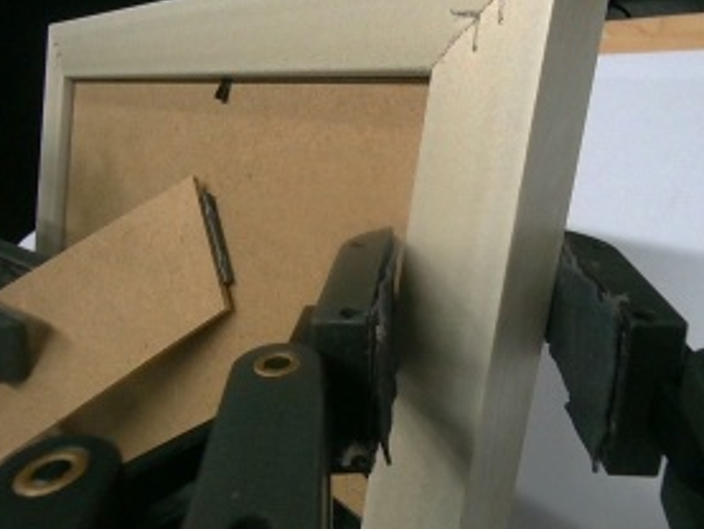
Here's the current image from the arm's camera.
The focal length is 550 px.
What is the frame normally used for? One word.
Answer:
Displaying
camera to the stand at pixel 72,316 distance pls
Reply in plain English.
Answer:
Around 7.3 inches.
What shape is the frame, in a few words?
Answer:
A rectangle with mitred corners
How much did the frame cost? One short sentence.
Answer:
I can't tell the frame's price from the photo.
